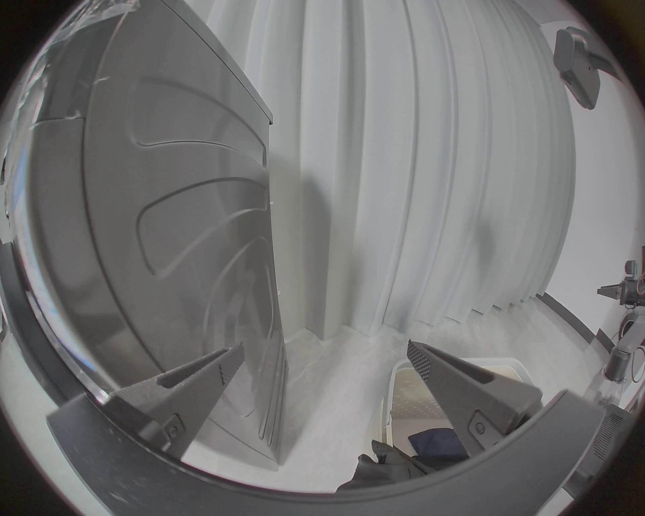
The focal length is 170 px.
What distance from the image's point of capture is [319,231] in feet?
1.875

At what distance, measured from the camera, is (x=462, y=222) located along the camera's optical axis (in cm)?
60.3

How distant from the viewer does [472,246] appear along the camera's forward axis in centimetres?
68.9

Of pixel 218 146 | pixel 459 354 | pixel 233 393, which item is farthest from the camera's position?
pixel 459 354

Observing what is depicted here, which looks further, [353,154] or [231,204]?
[353,154]

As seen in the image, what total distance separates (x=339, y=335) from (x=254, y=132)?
827 mm

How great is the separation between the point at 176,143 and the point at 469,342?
1.184 m

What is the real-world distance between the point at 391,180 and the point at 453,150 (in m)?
0.259

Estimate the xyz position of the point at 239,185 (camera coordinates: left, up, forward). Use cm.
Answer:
(10.9, 9.5, 20.7)

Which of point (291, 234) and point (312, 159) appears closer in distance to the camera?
point (312, 159)

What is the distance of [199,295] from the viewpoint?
0.131m

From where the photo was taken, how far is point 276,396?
377 millimetres

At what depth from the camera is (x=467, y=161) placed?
51.5 cm

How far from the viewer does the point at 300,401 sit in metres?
0.503

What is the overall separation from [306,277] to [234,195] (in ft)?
1.694

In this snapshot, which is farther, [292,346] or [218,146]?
[292,346]

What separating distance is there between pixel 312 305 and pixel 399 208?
49.6 cm

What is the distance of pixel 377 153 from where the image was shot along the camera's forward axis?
51.4 cm

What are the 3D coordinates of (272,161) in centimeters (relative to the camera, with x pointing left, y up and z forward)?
(14.4, 28.0, 46.1)

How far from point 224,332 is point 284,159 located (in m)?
0.497

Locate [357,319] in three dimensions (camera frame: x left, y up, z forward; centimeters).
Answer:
(-16.5, -28.9, 78.5)

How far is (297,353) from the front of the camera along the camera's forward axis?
696mm

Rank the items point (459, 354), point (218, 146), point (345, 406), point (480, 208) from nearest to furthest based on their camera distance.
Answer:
point (218, 146) < point (345, 406) < point (480, 208) < point (459, 354)
